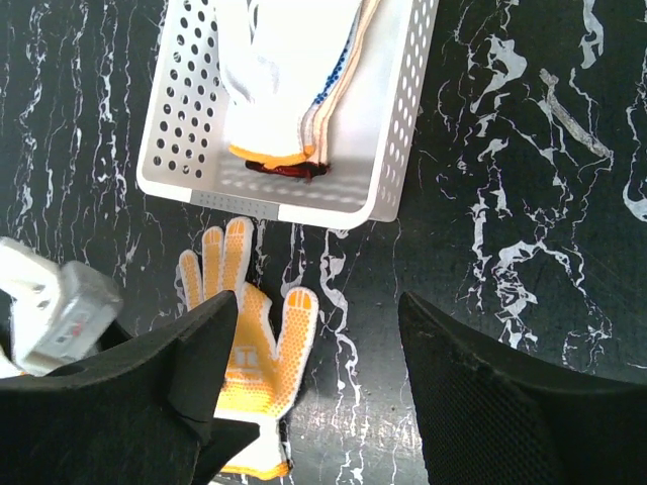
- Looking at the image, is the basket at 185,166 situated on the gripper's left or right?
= left
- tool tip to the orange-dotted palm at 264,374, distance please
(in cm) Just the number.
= 22.7
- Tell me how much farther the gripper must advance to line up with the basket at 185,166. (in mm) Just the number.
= 209
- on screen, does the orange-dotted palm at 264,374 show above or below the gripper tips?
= below
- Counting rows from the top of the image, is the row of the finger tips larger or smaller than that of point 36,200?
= larger
